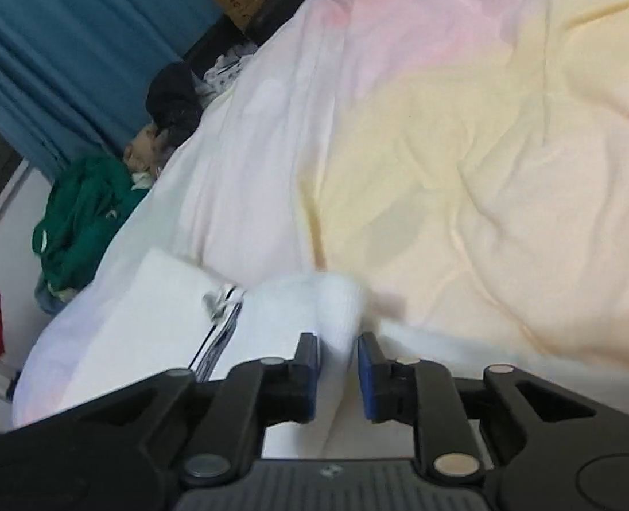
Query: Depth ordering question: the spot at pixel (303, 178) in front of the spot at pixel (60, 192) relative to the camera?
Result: yes
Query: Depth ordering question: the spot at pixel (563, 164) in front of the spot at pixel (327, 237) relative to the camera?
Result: yes
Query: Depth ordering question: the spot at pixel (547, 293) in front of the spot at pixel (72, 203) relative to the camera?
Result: yes
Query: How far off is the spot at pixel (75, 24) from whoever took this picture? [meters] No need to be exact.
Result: 1.28
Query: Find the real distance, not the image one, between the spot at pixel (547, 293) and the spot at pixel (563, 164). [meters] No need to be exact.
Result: 0.07
